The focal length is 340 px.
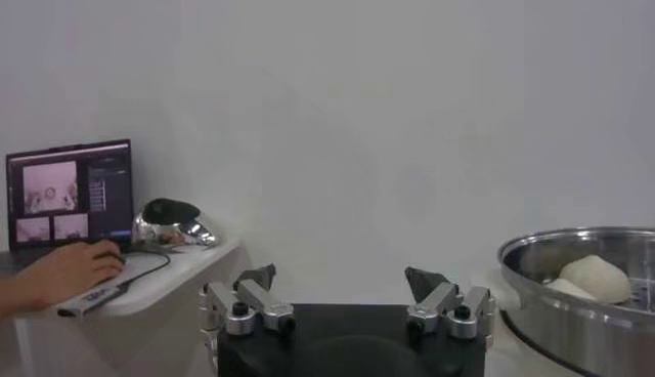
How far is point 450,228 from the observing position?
0.71 meters

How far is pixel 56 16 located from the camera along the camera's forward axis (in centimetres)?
83.5

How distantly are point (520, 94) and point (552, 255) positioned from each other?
1.113 feet

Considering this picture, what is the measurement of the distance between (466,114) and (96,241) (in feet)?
2.93

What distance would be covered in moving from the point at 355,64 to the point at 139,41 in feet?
1.73

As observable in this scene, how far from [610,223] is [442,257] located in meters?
0.32

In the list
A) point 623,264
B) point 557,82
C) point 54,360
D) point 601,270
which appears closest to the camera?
point 601,270

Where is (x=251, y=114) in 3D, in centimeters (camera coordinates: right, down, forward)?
(-17.8, -17.2, 76.7)

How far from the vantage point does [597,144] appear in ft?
2.10

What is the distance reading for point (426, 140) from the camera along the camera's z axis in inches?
27.72

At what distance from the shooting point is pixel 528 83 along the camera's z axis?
0.66 metres

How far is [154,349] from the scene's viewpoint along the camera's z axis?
0.86 meters

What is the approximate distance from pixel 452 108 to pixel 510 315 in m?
0.44

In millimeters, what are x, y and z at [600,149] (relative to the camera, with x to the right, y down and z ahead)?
(521, -79, 640)

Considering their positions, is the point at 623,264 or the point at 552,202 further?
the point at 552,202

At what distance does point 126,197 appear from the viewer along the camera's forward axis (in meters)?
0.80

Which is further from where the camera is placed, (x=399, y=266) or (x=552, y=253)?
(x=399, y=266)

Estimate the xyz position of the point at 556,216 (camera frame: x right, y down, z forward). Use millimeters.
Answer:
(456, 53, 669)

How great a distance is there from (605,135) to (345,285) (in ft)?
1.96

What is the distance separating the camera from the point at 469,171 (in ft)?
2.28

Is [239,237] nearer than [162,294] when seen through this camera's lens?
No

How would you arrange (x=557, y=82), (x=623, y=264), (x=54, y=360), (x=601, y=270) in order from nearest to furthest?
(x=601, y=270) < (x=623, y=264) < (x=557, y=82) < (x=54, y=360)

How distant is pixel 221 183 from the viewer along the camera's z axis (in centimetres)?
79.0
